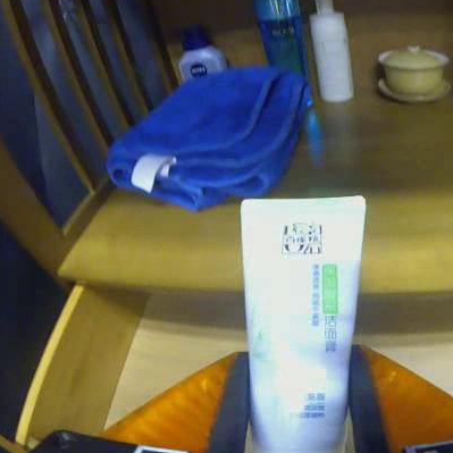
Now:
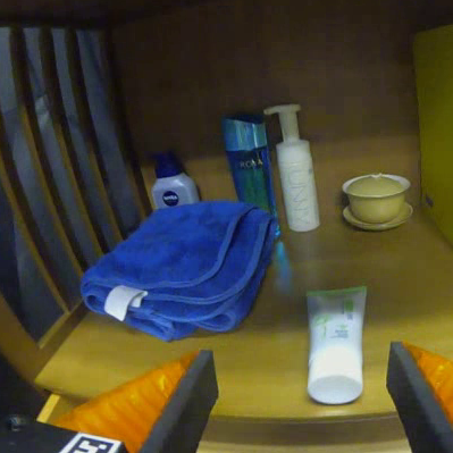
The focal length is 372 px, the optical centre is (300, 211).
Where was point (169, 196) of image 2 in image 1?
[197, 69]
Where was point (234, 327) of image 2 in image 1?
[266, 191]
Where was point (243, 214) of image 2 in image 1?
[276, 77]
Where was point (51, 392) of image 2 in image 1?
[75, 283]
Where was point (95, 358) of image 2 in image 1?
[122, 237]
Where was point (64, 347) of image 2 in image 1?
[88, 230]
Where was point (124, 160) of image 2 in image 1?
[149, 37]
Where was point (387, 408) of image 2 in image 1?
[423, 280]
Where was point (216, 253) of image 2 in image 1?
[248, 115]
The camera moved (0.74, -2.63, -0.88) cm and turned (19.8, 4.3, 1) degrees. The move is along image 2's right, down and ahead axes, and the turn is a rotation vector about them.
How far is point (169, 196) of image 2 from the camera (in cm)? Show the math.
Same point in image 1: (197, 69)
Lens distortion: too large to triangulate
Depth by eye ≈ 48.6 cm
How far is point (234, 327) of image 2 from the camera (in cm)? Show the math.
Same point in image 1: (266, 191)
Lens distortion: too large to triangulate
Depth by eye ≈ 32.2 cm
